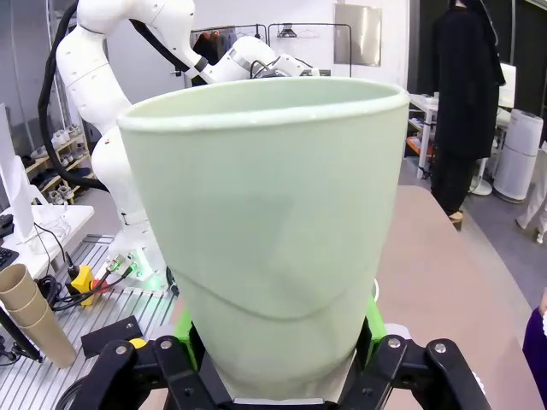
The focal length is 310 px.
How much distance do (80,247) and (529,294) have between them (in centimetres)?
232.8

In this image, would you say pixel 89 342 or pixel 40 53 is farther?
pixel 40 53

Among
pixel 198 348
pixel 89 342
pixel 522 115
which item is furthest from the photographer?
pixel 522 115

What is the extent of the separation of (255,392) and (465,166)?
2.245 metres

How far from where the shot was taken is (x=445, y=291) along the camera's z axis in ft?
1.636

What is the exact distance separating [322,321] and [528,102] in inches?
199.26

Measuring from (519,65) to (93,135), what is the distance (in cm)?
646.2

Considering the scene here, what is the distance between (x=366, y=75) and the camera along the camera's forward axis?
3614 mm

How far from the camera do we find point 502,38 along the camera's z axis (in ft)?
9.706

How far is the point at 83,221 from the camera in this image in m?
0.919

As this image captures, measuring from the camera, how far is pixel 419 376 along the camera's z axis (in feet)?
0.289

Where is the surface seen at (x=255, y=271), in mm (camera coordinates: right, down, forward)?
(-5, 13, 70)

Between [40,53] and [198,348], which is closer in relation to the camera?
[198,348]

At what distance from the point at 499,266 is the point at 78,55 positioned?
7.669 feet

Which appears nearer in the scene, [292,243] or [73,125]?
[292,243]

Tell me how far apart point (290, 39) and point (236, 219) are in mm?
3963

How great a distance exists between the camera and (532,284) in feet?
4.891

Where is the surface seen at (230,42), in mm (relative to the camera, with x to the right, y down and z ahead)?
(-581, -2083, 3358)

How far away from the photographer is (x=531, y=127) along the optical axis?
1.952m

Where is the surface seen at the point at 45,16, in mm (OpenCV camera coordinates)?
(-2364, -2003, 2028)

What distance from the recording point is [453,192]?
6.623 feet

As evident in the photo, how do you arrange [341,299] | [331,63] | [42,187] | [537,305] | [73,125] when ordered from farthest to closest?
1. [331,63]
2. [73,125]
3. [42,187]
4. [537,305]
5. [341,299]

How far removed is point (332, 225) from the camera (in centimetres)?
6.6
